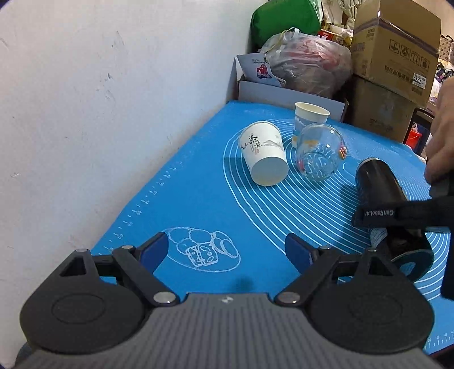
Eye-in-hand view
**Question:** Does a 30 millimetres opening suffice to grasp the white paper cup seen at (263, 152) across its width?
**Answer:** Nope.

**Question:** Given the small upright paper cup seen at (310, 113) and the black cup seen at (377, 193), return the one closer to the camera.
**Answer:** The black cup.

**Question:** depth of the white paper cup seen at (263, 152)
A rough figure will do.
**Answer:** 269 millimetres.

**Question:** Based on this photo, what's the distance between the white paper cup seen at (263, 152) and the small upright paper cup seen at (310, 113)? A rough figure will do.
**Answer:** 156 millimetres.

